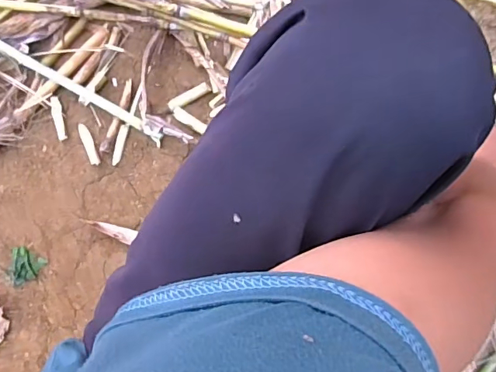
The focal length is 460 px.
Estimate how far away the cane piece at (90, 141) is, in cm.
70.2
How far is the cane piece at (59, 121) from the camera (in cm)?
71.0
